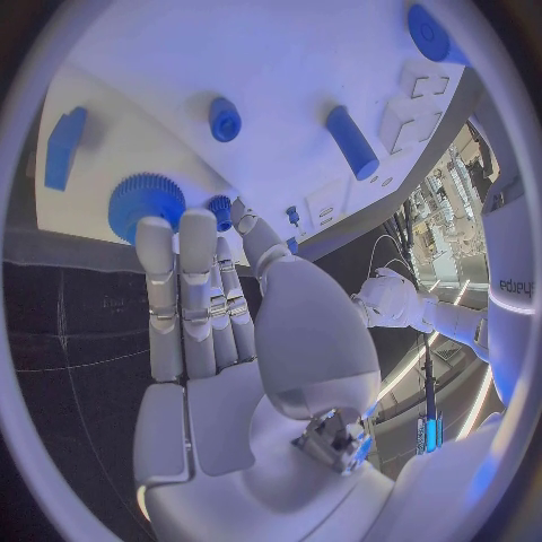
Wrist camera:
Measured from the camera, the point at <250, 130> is 68 millimeters away.
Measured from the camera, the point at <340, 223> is 332 millimeters away.
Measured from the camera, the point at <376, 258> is 669 millimeters away.
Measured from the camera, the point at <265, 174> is 105 millimeters away.
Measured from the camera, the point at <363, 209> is 293 millimeters away.
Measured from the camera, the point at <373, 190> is 209 millimeters away.
